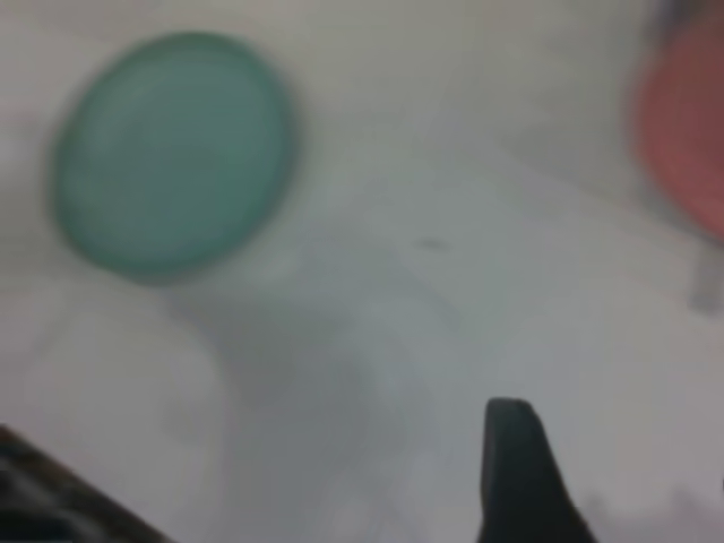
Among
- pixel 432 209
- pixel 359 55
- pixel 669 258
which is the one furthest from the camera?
pixel 359 55

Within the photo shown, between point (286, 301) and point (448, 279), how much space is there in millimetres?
113

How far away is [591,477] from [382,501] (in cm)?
11.9

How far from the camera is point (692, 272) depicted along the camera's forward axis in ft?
1.32

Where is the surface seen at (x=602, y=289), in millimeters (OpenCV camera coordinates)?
(147, 7, 413)

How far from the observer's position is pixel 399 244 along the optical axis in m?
0.46

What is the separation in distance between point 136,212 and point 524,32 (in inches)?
12.59

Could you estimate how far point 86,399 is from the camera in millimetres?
497

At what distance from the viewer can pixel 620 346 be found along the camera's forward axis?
0.40m

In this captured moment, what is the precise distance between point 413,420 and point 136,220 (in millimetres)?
271

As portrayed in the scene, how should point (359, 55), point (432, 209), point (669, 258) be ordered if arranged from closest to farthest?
1. point (669, 258)
2. point (432, 209)
3. point (359, 55)

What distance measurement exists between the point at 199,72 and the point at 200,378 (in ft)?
0.84

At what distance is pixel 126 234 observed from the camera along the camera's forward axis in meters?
0.54

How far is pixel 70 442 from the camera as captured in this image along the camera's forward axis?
1.602ft

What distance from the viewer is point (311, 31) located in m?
0.55

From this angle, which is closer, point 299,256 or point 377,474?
point 377,474

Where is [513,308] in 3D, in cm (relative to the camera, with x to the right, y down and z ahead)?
(9.7, 1.9, 42.6)

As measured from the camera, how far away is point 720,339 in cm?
38.4

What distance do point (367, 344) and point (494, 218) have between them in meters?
0.12

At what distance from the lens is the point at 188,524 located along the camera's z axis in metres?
0.44

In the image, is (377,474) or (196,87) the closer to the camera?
(377,474)

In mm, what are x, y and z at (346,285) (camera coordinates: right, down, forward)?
(-6, 6, 465)

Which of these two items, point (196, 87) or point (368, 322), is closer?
point (368, 322)
